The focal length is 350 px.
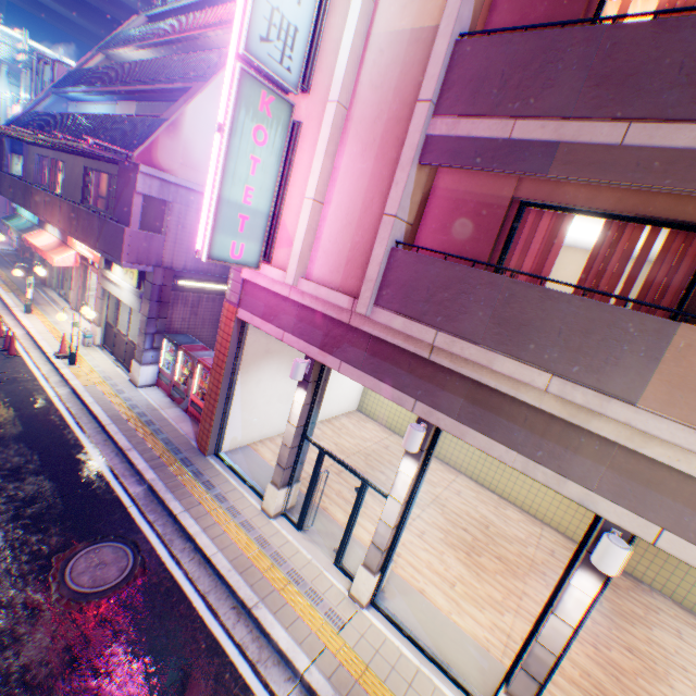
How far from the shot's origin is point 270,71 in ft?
20.9

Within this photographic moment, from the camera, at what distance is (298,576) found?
23.9 feet

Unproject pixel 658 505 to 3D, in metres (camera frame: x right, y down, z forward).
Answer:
(3.84, 1.94, 4.30)

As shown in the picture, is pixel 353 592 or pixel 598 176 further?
pixel 353 592

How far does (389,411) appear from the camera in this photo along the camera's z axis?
15023 mm

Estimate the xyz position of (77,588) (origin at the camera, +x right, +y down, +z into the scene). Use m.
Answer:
(-4.74, 4.22, 6.10)

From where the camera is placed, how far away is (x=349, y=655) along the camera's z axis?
20.1ft

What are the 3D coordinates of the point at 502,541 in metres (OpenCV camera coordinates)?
(4.56, 5.68, 10.24)

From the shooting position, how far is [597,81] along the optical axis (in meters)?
4.31

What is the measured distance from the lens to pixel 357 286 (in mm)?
6742

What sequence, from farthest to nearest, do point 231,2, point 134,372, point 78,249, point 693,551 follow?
point 231,2 → point 78,249 → point 134,372 → point 693,551

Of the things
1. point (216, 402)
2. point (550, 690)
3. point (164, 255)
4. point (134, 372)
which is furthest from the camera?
point (134, 372)

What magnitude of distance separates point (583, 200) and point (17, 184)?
2408cm

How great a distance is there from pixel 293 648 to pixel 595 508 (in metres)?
5.38

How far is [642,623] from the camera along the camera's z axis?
345 inches

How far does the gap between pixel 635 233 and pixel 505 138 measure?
2630mm

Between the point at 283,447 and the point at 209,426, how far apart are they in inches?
114

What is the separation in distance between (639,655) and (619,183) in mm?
10195

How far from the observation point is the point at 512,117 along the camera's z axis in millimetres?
4895

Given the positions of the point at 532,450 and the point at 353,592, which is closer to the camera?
the point at 532,450

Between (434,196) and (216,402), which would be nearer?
(434,196)

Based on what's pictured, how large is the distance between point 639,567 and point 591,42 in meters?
13.1

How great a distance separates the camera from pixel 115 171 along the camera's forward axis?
13.8 m
